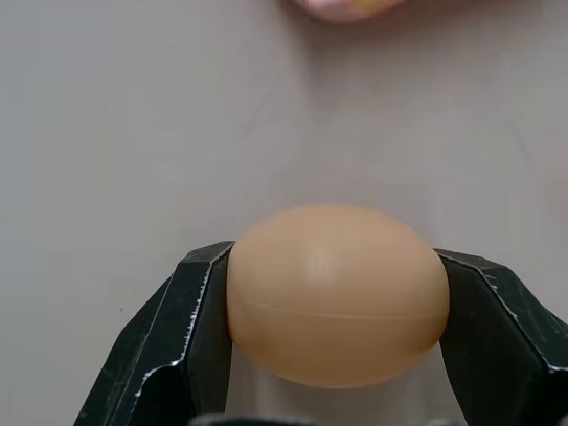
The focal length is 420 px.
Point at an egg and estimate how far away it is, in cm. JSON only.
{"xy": [337, 290], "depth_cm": 7.4}
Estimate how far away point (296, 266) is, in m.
0.08
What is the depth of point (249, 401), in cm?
9.3
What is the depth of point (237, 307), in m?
0.08
